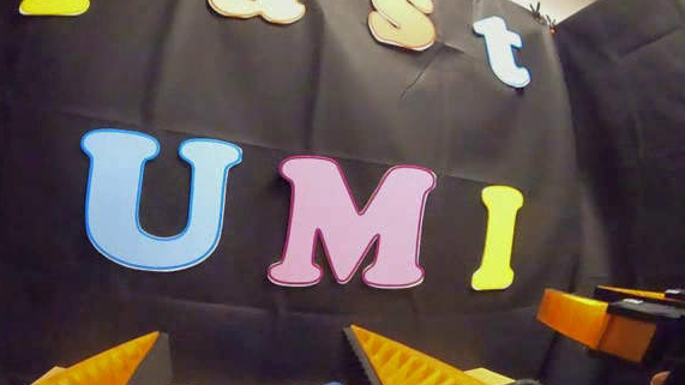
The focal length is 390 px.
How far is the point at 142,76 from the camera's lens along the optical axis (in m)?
0.636

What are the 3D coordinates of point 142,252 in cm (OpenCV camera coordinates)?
(-35.8, 13.1, 62.2)

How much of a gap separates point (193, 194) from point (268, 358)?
0.404 metres

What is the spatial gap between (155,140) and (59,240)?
293 mm

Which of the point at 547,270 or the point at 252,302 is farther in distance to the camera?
the point at 547,270

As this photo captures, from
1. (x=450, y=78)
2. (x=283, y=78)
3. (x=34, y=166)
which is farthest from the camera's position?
(x=450, y=78)

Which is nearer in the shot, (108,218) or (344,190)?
(108,218)

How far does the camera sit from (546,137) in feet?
3.335

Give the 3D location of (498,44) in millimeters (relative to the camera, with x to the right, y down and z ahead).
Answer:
(480, -465, 987)

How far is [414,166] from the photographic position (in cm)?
83.9

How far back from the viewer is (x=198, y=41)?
0.687m

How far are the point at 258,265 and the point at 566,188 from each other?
2.996ft

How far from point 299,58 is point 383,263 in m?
0.517

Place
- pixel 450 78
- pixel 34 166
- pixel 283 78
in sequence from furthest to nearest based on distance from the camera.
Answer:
pixel 450 78
pixel 283 78
pixel 34 166

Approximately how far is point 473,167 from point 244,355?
700 millimetres

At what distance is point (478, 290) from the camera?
866 millimetres

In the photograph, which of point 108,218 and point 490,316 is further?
point 490,316

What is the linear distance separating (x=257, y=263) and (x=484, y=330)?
23.50 inches

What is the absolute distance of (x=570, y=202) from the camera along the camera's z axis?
1024 mm

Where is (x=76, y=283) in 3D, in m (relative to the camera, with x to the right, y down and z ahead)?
(-0.490, 0.211, 0.582)

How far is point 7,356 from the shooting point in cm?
51.3

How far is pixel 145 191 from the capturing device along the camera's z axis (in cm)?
63.4

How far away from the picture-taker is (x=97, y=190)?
1.957ft
